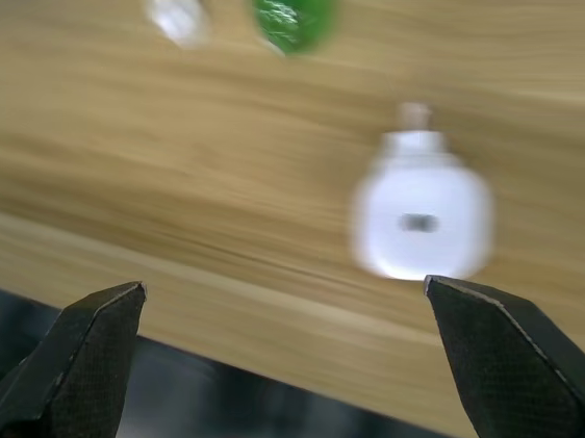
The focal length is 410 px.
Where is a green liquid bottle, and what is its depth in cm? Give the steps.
Pixel: (291, 25)
Edges: (260, 27), (328, 27)
Span in the image = 328 − 260 = 68 px
True span ≈ 3.7 cm
Distance from the camera = focal length × true span ÷ span in the image = 410 × 3.7 ÷ 68 = 22.3 cm
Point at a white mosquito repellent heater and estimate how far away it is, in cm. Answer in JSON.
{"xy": [424, 207], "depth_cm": 19.1}
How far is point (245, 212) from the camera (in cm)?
25.0
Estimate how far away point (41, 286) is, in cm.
28.9
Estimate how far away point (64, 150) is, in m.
0.276
